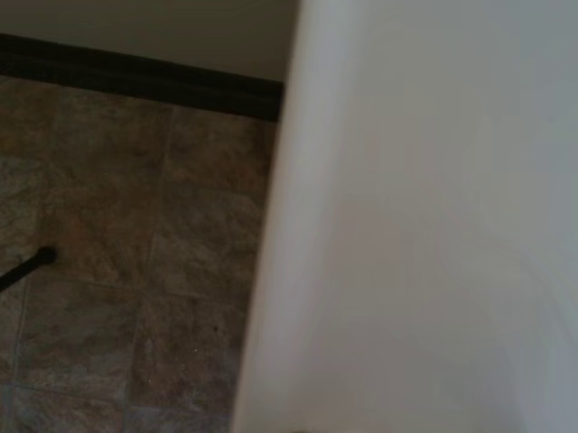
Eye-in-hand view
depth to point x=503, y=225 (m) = 0.150
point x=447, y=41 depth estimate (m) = 0.148
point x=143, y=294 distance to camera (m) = 0.960
